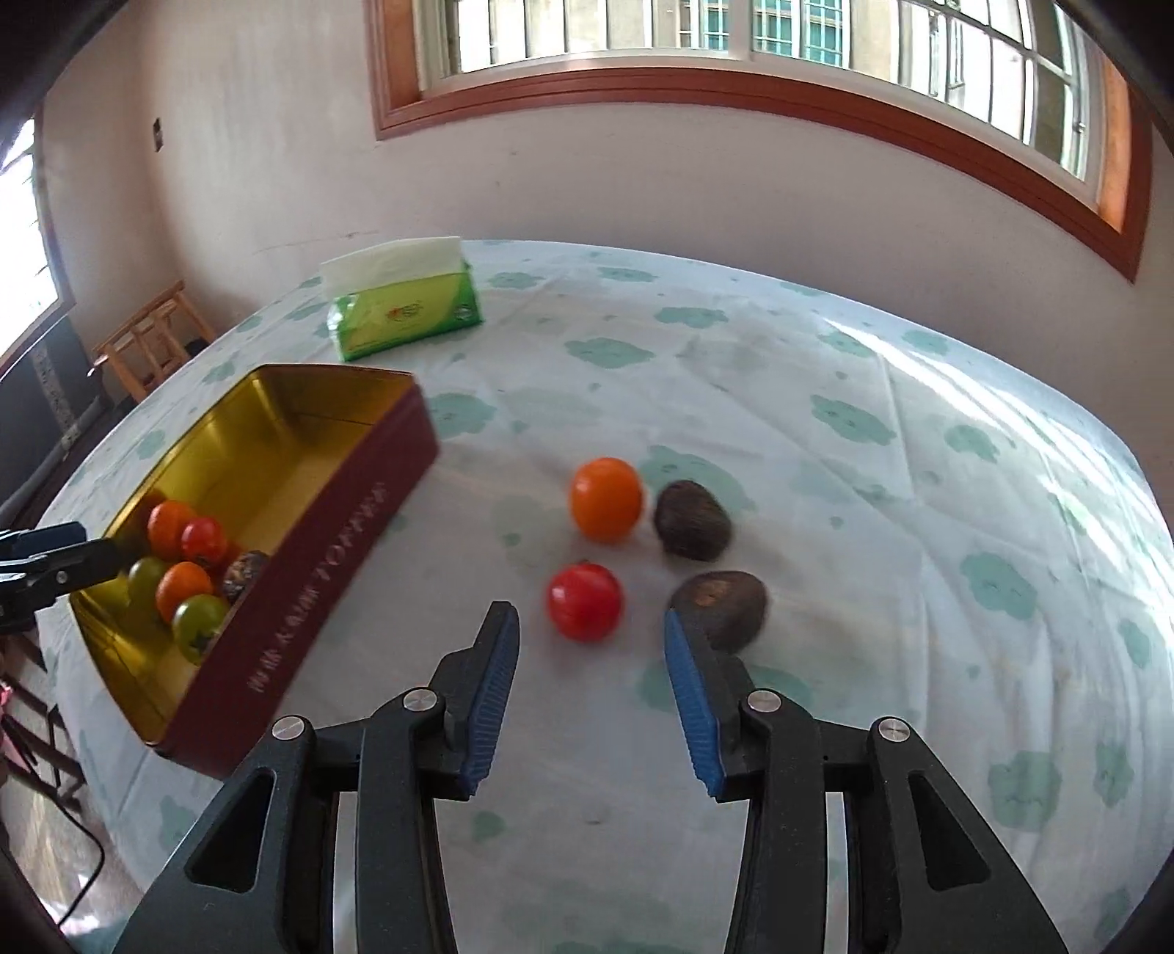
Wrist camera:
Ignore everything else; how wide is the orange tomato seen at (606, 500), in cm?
About 3.3 centimetres across.

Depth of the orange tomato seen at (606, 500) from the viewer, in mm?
Approximately 192 millimetres.

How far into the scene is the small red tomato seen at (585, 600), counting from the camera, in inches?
The camera is 6.5 inches from the small red tomato seen at (585, 600).

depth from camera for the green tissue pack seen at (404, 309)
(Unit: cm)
Looks like 33.6 centimetres.

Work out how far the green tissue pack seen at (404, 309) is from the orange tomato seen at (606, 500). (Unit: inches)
roughly 10.6 inches

